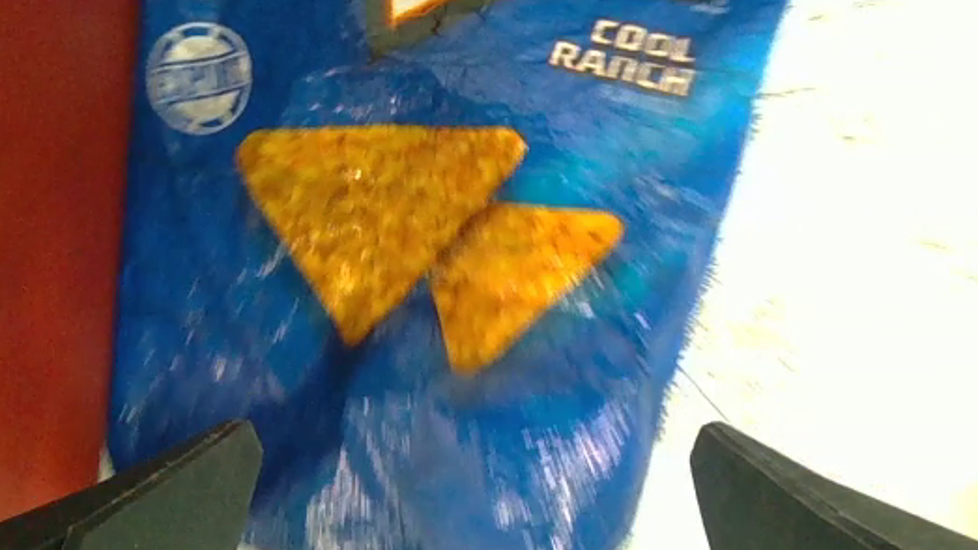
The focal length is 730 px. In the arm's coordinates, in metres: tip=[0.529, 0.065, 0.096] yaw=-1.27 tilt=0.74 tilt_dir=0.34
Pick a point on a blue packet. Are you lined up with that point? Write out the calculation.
Blue packet: pixel (595, 21)
Spot straight below the gripper: (481, 391)
Error right in the picture ≈ 0.030 m
Error up in the picture ≈ 0.099 m
Picture right, in the arm's axes = (cos(yaw), sin(yaw)) = (cos(-1.27), sin(-1.27)) = (0.296, -0.955)
Picture up, in the arm's axes = (-sin(yaw), cos(yaw)) = (0.955, 0.296)
Move = error right × picture right + error up × picture up = 0.030 × (0.296, -0.955) + 0.099 × (0.955, 0.296) = (0.103, 0.001) m
Target = tip + move = (0.529, 0.065) + (0.103, 0.001) = (0.632, 0.066) m
Distance to move = √(0.103² + 0.001²) = 0.103 m
Lined up (within 0.02 m)? 0.103 ≥ 0.02, so no
